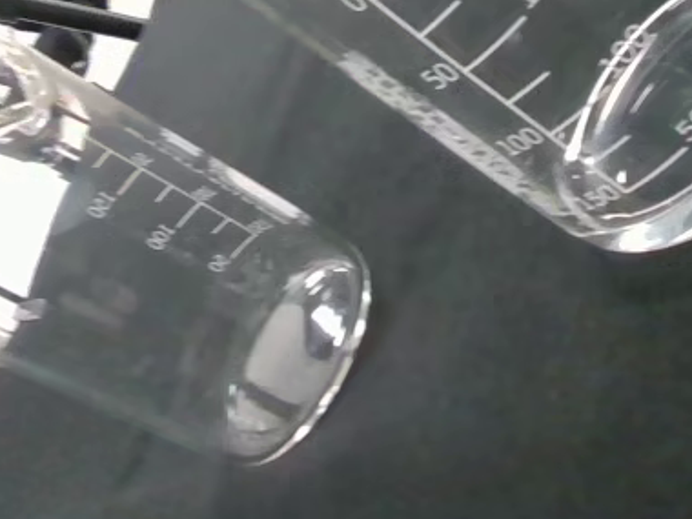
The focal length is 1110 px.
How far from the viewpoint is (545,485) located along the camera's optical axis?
180mm

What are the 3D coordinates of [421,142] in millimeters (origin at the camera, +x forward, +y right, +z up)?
(281, 19, 30)

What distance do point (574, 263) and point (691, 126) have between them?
0.150 feet

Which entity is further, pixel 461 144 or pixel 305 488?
pixel 305 488

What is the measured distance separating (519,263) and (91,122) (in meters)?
0.092

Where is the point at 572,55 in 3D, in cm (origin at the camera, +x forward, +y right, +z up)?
(15.5, 3.2, 2.9)

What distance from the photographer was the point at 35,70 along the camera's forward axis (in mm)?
229

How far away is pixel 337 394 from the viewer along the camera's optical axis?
0.253m

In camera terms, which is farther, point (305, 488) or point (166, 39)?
point (166, 39)

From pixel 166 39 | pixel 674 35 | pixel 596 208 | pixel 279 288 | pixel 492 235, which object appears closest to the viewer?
pixel 674 35

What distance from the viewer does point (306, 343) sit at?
0.262 metres

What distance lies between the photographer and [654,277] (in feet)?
0.596

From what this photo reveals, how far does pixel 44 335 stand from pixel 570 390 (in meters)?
0.112

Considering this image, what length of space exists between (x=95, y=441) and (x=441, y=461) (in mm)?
195

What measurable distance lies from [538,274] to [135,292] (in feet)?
0.287

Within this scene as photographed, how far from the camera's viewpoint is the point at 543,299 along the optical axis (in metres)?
0.205

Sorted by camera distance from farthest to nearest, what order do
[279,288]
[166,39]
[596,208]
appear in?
1. [166,39]
2. [279,288]
3. [596,208]

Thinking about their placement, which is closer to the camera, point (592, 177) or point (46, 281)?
point (592, 177)

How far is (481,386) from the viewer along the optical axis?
20.8 cm

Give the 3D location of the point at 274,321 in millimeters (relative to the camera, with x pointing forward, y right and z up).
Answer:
(261, -17, -14)

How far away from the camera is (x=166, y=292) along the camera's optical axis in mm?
246

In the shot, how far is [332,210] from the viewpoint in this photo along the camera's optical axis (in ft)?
1.007

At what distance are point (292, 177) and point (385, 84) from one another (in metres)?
0.179
